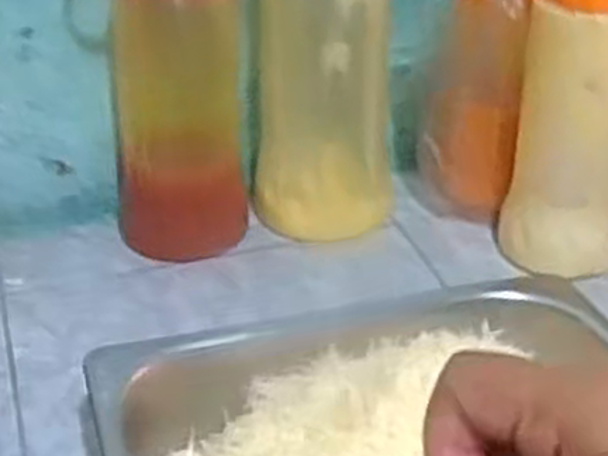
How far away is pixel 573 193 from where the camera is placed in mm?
664

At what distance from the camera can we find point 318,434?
18.59 inches

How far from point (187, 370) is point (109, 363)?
3.8cm

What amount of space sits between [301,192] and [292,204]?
12 mm

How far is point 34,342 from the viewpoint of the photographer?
0.620 metres

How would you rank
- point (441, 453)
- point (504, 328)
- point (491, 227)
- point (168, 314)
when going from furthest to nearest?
point (491, 227), point (168, 314), point (504, 328), point (441, 453)

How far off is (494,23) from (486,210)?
0.125m

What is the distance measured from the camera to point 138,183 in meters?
0.688

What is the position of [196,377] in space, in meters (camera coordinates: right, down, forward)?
(-0.053, 0.073, 0.524)

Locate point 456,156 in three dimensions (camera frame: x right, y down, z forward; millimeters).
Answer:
(100, -47, 717)

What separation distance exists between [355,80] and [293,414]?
0.251 metres

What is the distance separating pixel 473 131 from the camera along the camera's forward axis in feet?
2.321

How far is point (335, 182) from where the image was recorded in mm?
710

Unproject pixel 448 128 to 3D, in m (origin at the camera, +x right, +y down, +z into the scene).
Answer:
(0.095, -0.066, 0.716)

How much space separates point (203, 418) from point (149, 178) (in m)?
0.207

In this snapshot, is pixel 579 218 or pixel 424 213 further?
pixel 424 213

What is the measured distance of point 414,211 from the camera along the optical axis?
75.0cm

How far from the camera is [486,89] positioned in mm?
698

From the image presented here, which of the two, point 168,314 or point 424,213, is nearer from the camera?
point 168,314

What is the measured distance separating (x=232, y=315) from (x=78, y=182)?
0.171 metres

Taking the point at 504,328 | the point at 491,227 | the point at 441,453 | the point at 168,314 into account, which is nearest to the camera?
the point at 441,453

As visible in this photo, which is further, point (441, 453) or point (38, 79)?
point (38, 79)

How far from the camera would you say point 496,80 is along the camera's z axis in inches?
27.25
